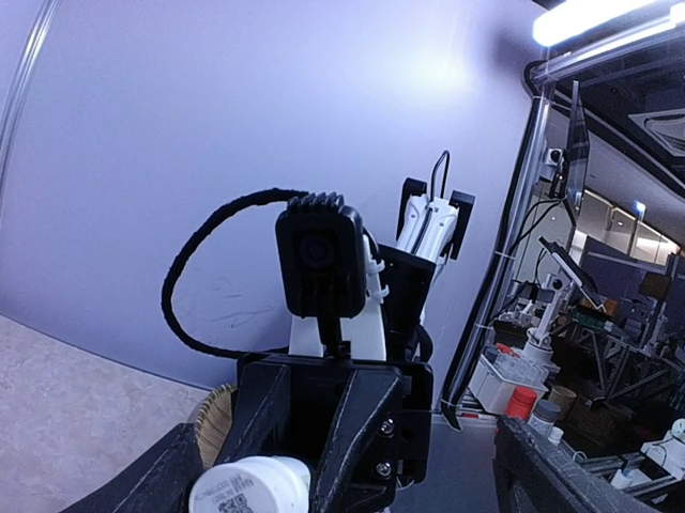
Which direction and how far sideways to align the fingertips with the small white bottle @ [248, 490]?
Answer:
The left/right displacement of the small white bottle @ [248, 490] relative to the tool tip is 24 mm left.
